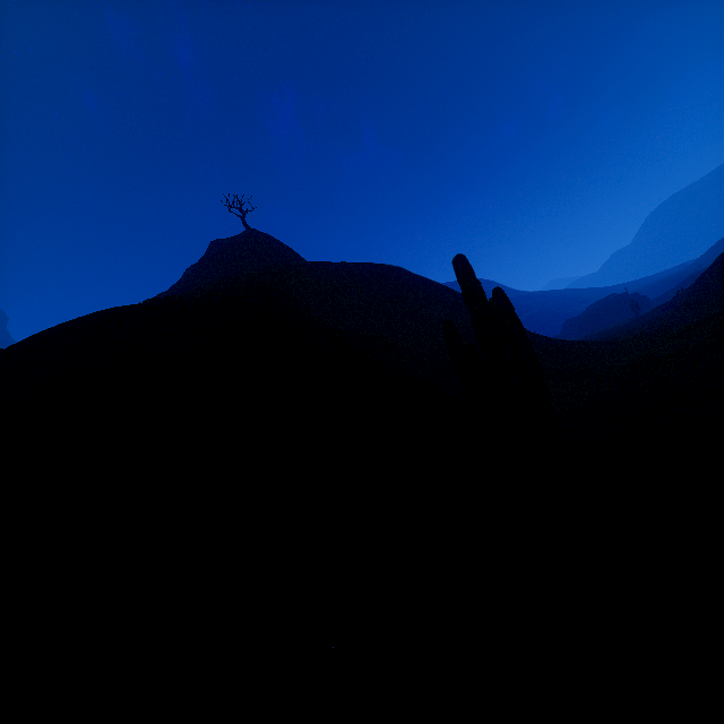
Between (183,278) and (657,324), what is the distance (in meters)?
37.4

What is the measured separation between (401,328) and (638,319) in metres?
32.0

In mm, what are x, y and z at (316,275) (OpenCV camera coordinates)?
(-2834, -5353, 22391)

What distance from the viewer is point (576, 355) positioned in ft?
61.2

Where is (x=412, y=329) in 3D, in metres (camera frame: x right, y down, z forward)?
(3.21, -2.06, 23.08)

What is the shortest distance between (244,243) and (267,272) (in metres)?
12.2

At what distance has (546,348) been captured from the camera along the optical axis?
64.3ft

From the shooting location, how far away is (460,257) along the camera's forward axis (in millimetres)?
7152

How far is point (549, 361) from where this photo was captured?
18875 mm

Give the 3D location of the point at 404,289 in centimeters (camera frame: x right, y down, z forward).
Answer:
(303, -522, 2589)

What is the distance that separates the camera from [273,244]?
31562mm

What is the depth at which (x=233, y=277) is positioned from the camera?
1947 cm

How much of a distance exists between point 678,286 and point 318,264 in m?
76.1

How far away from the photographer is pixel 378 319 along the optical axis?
23406 mm

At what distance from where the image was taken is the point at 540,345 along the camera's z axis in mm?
21703

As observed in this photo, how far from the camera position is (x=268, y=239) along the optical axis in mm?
32219
